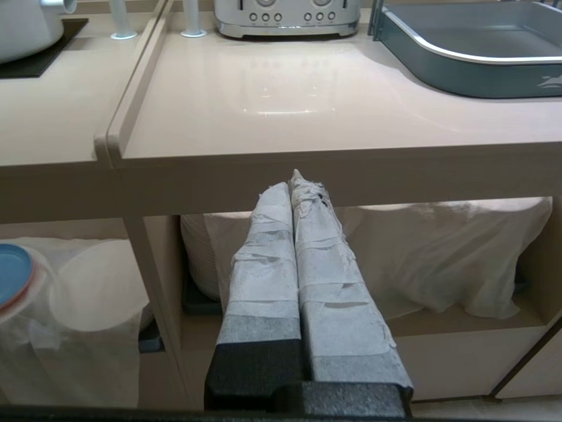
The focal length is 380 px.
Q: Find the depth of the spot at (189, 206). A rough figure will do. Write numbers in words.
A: Twenty inches.
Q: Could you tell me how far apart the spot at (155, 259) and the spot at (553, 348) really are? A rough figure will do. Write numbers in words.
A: Thirty-seven inches.
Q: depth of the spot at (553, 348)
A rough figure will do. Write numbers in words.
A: Thirty-six inches.
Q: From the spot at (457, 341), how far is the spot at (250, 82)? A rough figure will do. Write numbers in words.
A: Twenty-eight inches.
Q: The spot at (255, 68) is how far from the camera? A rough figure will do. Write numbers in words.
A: Twenty-six inches.
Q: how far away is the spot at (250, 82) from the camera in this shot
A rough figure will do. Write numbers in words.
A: Twenty-four inches.
